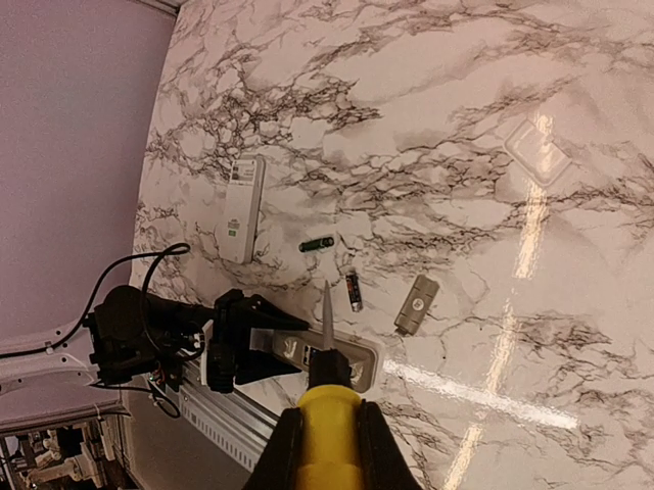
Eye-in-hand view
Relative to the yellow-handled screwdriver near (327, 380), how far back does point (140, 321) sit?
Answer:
~21.6cm.
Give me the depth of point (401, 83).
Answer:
~33.5cm.
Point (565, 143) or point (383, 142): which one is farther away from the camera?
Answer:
Point (383, 142).
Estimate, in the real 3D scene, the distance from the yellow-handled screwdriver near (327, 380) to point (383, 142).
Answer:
~29.5cm.
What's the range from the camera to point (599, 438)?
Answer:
~20.8cm.
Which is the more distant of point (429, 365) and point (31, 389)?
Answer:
Point (31, 389).
